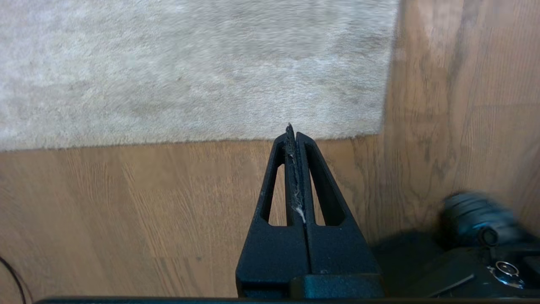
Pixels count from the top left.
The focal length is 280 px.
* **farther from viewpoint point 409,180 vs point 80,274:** Point 80,274
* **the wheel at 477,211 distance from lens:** 17.8 in
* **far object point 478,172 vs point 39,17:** Point 478,172
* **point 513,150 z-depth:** 19.0 in
